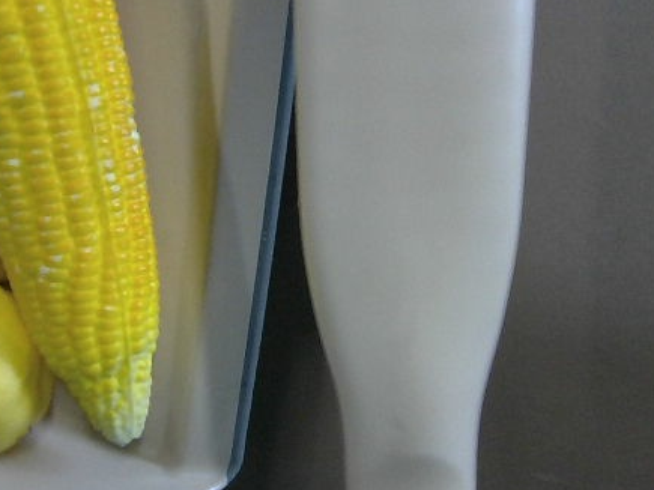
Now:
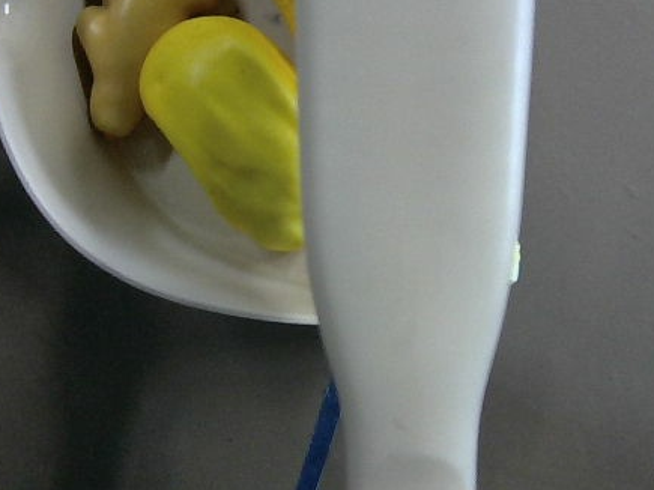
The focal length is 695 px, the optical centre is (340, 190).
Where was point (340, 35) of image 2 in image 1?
moved
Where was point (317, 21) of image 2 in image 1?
moved
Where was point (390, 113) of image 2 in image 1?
moved
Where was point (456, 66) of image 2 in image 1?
moved
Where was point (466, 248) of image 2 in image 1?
moved
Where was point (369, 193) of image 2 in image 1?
moved
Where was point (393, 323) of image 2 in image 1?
moved
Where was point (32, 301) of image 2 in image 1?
out of view
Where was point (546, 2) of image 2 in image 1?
out of view
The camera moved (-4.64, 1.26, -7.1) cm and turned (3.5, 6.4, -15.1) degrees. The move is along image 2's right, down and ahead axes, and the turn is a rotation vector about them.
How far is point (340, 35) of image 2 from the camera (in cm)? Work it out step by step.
Same point in image 1: it moved, so can't triangulate
Estimated depth ≈ 9.9 cm
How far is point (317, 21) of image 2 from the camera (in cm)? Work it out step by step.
Same point in image 1: it moved, so can't triangulate
Estimated depth ≈ 10.0 cm
